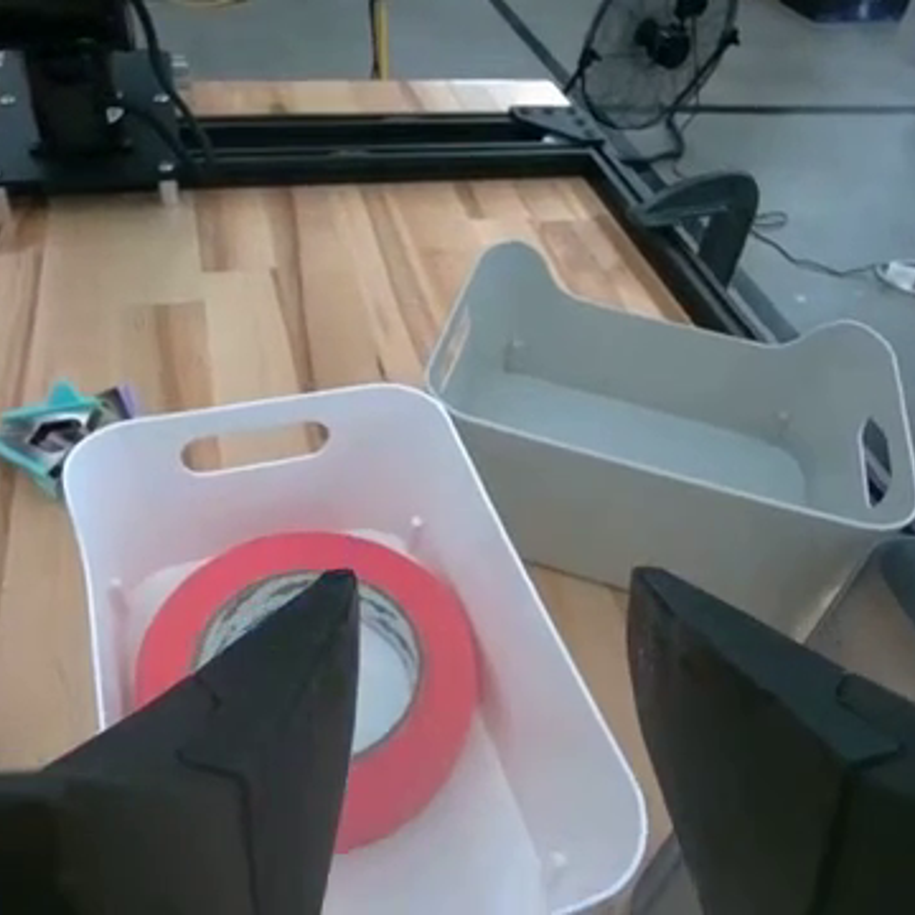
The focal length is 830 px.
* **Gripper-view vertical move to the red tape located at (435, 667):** down
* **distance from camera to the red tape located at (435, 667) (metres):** 0.29
